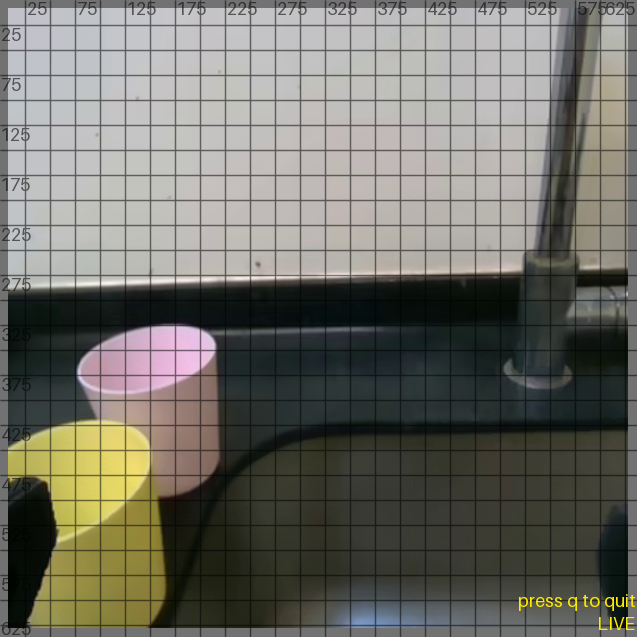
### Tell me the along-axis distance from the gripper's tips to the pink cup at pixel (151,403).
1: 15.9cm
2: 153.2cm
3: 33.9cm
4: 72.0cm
1

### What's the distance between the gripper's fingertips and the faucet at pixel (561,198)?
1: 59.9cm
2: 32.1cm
2

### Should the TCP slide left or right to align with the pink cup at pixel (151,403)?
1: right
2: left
2

